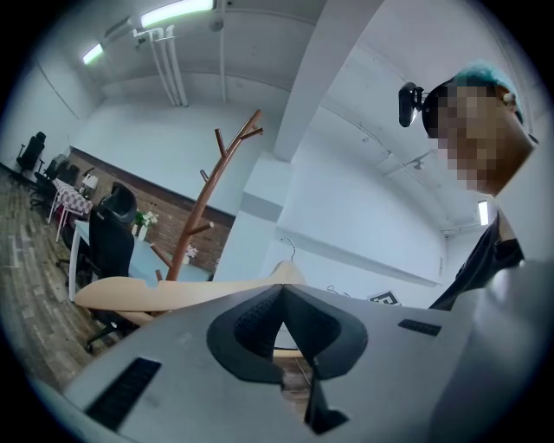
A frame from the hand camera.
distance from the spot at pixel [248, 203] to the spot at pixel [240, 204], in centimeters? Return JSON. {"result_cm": 8.5}
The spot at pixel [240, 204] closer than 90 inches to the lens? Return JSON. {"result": true}
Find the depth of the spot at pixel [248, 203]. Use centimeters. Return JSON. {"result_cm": 122.9}
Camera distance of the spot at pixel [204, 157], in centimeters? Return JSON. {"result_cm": 136.7}
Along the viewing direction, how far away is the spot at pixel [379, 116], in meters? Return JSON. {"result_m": 1.291}
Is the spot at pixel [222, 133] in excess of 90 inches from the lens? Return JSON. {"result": false}
